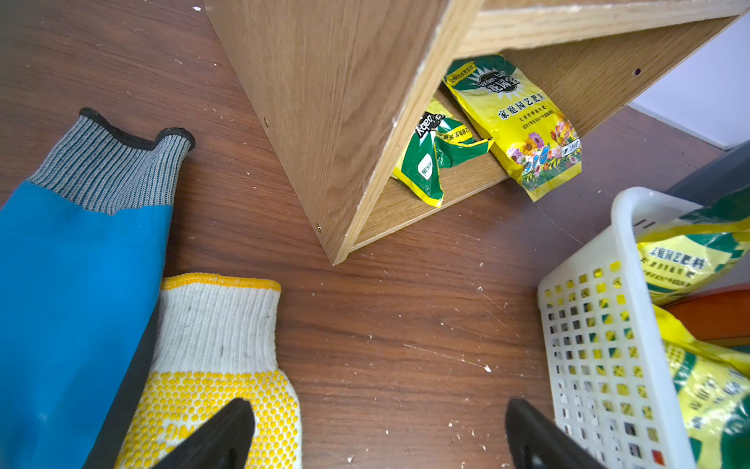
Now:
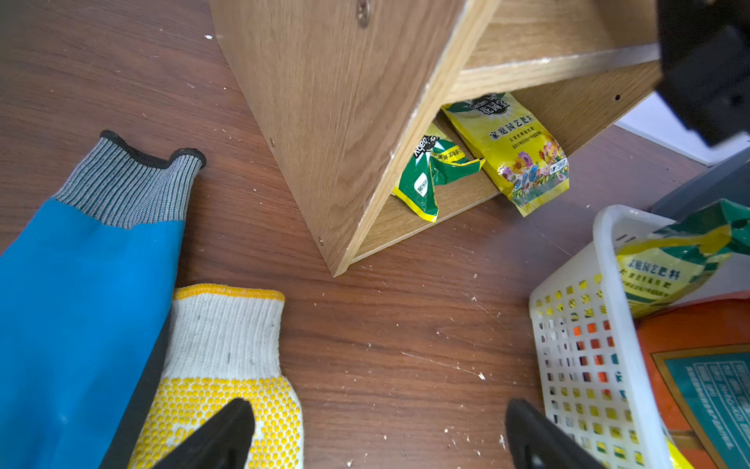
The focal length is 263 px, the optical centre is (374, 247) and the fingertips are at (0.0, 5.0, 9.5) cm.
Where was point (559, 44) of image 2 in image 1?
out of view
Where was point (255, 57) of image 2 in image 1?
[244, 25]
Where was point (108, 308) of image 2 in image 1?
[90, 299]
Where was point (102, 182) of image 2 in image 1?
[82, 164]
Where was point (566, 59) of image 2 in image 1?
[599, 9]
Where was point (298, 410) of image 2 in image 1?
[295, 404]
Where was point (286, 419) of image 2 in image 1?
[283, 415]
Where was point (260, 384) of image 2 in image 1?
[255, 378]
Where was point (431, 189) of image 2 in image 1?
[436, 172]
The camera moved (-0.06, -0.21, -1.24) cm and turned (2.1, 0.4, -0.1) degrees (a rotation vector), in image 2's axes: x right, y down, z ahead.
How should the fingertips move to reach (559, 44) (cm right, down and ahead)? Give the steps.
Same point in image 1: out of view, so can't triangulate
Depth by eye ≈ 10.5 cm
Right of the camera ≈ 7.4 cm
Down from the camera ≈ -7.6 cm
Offset = (right, down, depth) - fingertips = (7.4, -7.6, 10.5) - (0.0, 5.0, 9.5) = (7.4, -12.6, 1.0) cm
Between the fingers? no
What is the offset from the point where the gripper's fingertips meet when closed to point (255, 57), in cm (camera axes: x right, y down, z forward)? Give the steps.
Same point in image 1: (244, 25)
Lens distortion: small
With the camera's turn undone = (244, 25) rotated by (-2.1, -0.4, 0.1) degrees = (246, 40)
Parallax in y = 40 - 57 = -17 px
Pixels from centre = 40 - 247 = -207 px
Depth = (focal length * move down - pixels from centre * move ahead) / parallax = (263 * (-0.21) - (-207) * (-1.24)) / (-17) = (-55.23 - 256.68) / (-17) = -311.91 / (-17) = 18.3 cm
Right of the camera ≈ -8.4 cm
Down from the camera ≈ -12.4 cm
Offset = (right, down, depth) - fingertips = (-8.4, -12.4, 18.3) - (0.0, 5.0, 9.5) = (-8.4, -17.4, 8.8) cm
Between the fingers? no
